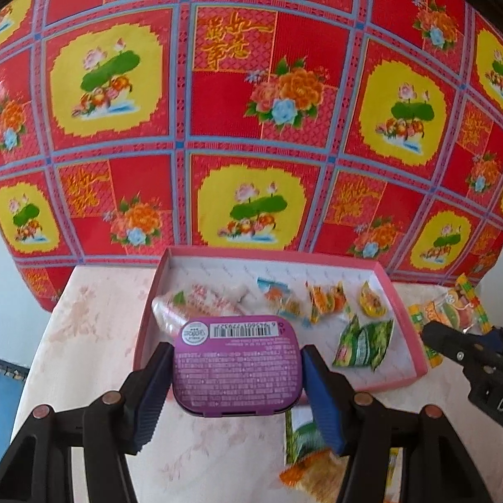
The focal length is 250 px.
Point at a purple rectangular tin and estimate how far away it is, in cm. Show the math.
Location: (238, 371)
Endpoints: (172, 367), (303, 365)
Apparent size = √((303 − 172)² + (367 − 365)²) = 131 px
Physical size ≈ 5.8 cm
Distance from the camera = focal length × physical size / apparent size = 250 × 5.8 / 131 = 11.1 cm
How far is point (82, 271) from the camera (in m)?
0.295
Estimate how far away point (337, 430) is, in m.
0.065
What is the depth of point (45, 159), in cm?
19.3
